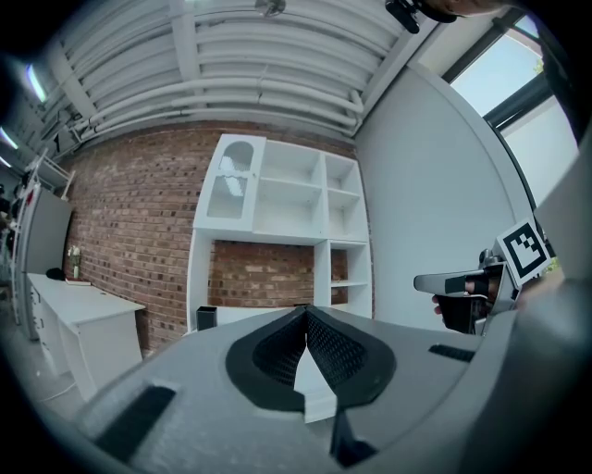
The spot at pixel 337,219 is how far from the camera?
It's roughly 1080 mm from the lens.
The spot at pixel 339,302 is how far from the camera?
It's roughly 970 mm from the lens.
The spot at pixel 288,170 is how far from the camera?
It's roughly 1038 mm from the lens.
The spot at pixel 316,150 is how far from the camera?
It's roughly 892 mm from the lens.
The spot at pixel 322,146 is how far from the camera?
It's roughly 1313 mm from the lens.
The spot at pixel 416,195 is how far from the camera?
It's roughly 806 mm from the lens.
